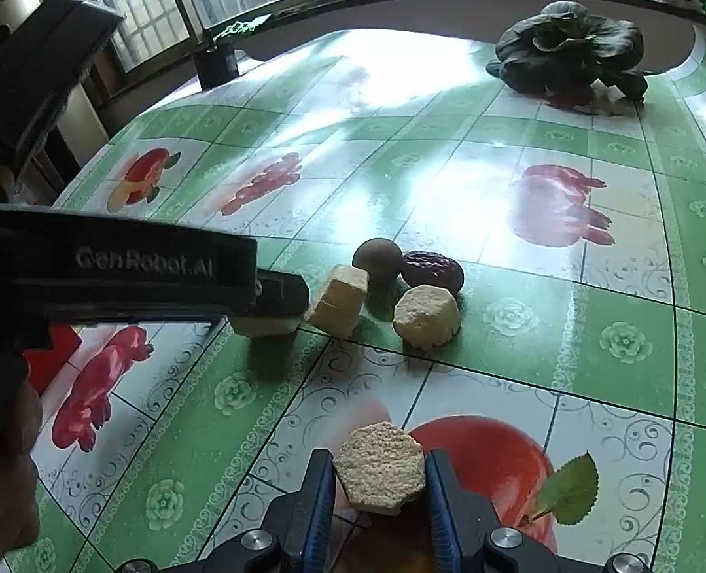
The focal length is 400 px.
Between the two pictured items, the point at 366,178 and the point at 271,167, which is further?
the point at 271,167

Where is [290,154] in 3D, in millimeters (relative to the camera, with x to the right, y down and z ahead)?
(-56, -121, 350)

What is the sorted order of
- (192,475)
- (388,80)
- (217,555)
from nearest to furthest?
1. (217,555)
2. (192,475)
3. (388,80)

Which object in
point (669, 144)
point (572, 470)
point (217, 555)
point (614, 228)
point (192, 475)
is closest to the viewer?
point (217, 555)

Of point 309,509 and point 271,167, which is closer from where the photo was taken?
point 309,509

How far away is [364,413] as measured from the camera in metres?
0.145

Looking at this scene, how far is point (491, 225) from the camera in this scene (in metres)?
0.206

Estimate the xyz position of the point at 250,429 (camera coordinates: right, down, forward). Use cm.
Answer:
(-4.2, 5.6, 15.2)

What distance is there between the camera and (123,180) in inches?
15.99

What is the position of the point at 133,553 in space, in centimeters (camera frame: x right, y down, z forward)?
(-9.3, 10.3, 12.0)

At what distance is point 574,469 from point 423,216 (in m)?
0.157

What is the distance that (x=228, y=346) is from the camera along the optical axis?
0.190m

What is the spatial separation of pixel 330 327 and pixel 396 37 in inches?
19.55

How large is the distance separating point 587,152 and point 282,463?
0.919ft

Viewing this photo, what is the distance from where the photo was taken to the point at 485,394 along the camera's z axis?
0.137 meters

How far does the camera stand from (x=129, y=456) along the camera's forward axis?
0.514ft

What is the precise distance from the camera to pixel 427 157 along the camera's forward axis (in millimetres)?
280

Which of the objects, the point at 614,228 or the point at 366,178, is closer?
the point at 614,228

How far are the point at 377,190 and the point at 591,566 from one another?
237 mm

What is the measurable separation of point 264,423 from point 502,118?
305 mm

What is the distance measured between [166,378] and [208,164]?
0.274m

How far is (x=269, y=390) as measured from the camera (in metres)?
0.163

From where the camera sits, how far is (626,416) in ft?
0.370
